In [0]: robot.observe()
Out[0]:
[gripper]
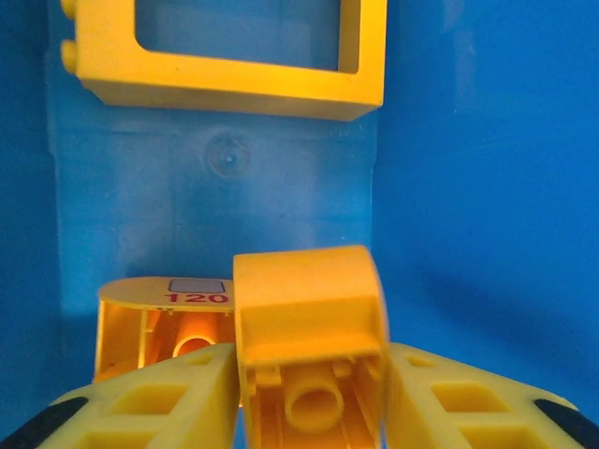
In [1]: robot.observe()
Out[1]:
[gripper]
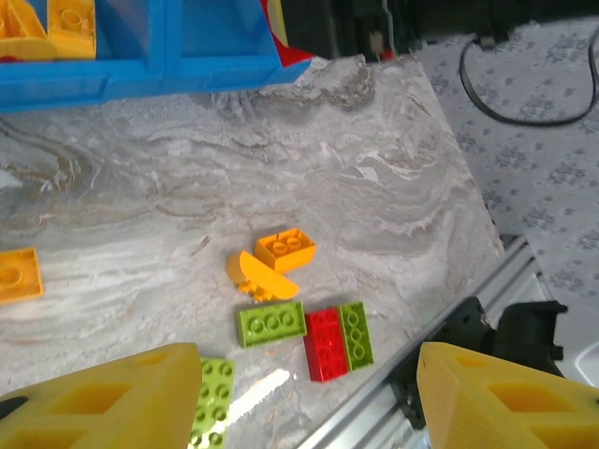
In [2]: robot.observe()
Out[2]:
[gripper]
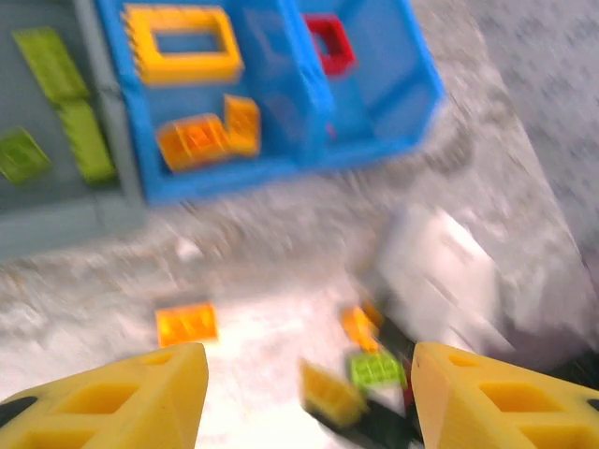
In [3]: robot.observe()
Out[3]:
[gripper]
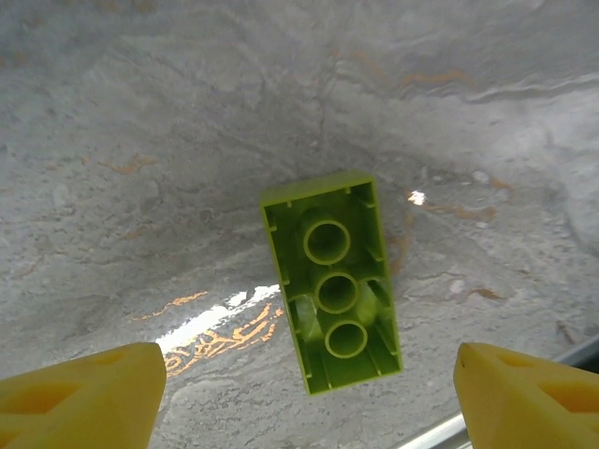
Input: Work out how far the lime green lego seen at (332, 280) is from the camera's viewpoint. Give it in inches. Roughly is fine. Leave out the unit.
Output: 5
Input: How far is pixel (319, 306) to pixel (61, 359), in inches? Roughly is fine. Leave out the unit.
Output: 4
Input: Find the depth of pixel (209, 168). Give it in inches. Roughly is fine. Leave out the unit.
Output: 4
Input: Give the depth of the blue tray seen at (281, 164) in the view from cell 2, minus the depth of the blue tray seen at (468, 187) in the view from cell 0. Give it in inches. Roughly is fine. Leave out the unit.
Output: 9
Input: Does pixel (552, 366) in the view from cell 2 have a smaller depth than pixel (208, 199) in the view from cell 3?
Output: No.
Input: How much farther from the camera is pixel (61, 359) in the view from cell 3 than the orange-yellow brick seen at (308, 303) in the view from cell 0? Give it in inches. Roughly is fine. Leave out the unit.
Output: 2
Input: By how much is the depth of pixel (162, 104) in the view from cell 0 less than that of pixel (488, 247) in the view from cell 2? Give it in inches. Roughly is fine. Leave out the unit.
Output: 15
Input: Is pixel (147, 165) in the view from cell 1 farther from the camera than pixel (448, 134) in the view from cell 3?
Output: Yes.
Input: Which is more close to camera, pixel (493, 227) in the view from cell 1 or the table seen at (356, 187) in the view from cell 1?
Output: table seen at (356, 187) in the view from cell 1
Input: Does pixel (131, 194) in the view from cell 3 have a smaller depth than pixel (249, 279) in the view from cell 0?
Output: No.
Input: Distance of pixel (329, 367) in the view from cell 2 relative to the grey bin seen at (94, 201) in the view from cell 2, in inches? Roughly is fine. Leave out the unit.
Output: 11
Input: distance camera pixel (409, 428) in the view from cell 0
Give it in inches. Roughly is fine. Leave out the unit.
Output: 3
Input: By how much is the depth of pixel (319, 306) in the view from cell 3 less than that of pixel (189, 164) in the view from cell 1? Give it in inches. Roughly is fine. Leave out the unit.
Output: 9
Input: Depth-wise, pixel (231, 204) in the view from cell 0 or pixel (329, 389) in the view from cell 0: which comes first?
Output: pixel (329, 389) in the view from cell 0
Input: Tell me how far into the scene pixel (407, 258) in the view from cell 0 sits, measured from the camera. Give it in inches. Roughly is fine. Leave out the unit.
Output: 5
